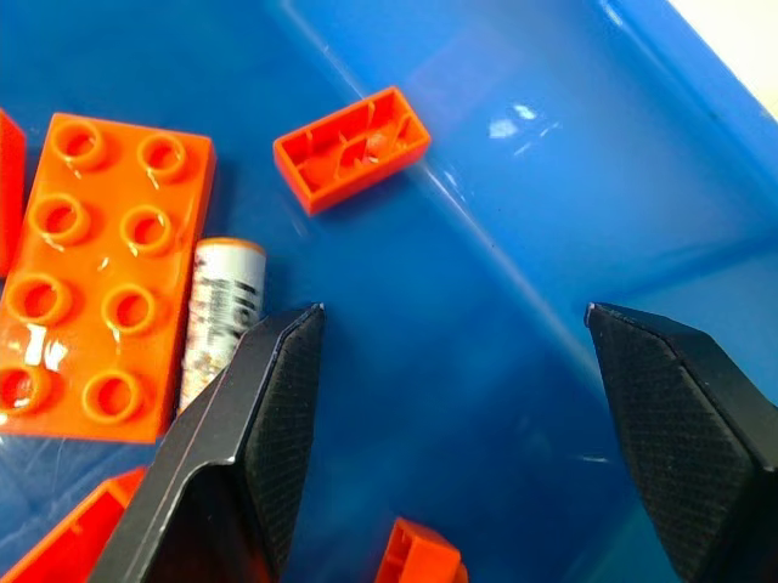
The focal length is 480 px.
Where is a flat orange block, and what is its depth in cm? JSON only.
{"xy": [99, 273], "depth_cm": 9.1}
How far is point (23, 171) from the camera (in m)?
0.10
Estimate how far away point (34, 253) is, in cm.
9.0
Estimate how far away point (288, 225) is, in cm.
11.4
